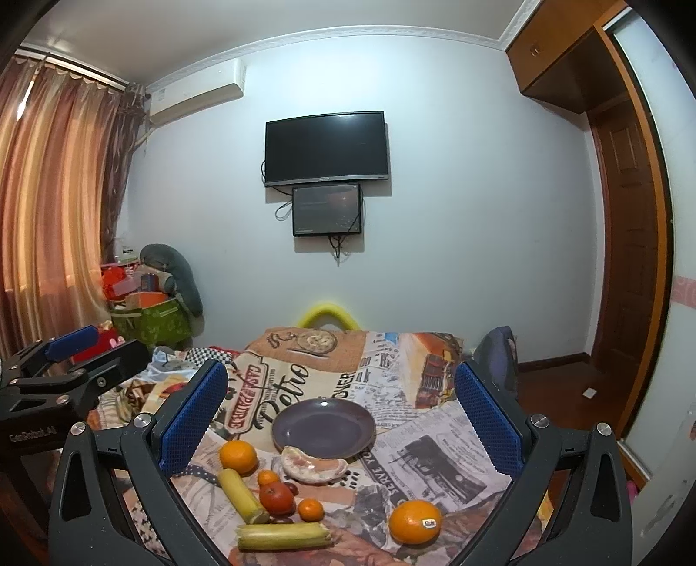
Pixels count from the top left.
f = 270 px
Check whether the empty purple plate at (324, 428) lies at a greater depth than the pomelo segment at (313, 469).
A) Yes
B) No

A

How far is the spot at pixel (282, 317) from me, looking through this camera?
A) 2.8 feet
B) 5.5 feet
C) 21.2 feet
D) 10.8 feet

B

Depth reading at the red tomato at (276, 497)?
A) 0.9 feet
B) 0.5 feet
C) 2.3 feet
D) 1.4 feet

A

